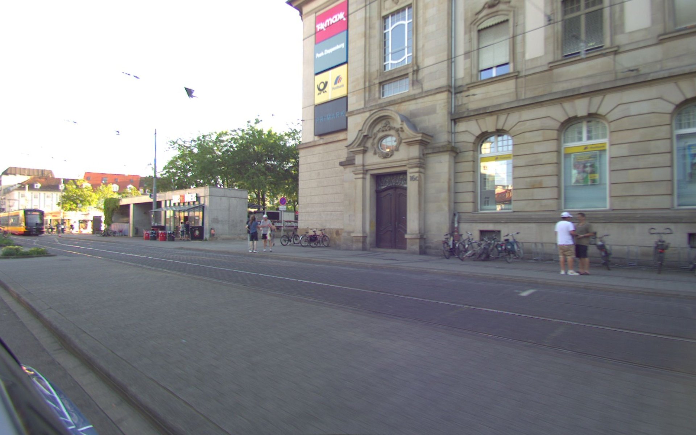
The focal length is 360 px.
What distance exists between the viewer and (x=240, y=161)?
3775 centimetres

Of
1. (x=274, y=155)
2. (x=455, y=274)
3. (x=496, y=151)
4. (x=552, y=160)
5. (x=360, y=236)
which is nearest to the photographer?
(x=455, y=274)

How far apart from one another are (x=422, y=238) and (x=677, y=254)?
28.7 ft

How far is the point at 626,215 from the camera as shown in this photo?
12.7m

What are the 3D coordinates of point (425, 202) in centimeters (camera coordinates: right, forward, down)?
(394, 1725, -63)

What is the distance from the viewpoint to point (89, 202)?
68.5m

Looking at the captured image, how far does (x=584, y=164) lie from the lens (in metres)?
14.1

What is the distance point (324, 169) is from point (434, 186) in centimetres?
897

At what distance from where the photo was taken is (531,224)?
1451cm

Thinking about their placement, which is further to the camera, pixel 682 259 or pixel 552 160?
pixel 552 160

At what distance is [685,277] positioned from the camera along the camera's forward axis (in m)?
9.82

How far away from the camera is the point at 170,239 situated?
1225 inches

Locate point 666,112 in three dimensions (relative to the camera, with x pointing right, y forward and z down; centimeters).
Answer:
(1088, 1216, -339)

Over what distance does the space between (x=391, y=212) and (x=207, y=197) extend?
63.4 feet

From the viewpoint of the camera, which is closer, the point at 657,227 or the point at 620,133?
the point at 657,227

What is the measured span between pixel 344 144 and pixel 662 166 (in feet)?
50.0

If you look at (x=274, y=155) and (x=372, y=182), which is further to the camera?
(x=274, y=155)

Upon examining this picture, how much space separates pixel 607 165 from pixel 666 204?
234 cm

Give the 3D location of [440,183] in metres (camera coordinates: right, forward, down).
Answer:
(4.56, 16.78, -1.45)

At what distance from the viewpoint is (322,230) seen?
23893 mm

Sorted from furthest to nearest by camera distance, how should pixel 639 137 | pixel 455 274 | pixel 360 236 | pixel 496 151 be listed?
1. pixel 360 236
2. pixel 496 151
3. pixel 639 137
4. pixel 455 274

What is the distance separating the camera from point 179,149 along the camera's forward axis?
155ft

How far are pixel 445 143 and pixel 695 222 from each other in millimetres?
8987
